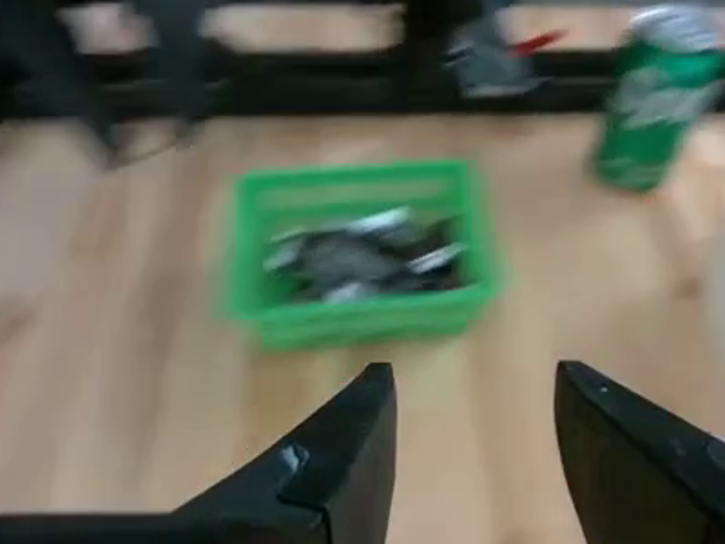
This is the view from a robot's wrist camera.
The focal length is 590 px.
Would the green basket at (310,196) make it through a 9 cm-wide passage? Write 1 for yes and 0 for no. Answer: 0
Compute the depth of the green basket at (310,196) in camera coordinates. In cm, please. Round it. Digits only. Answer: 39
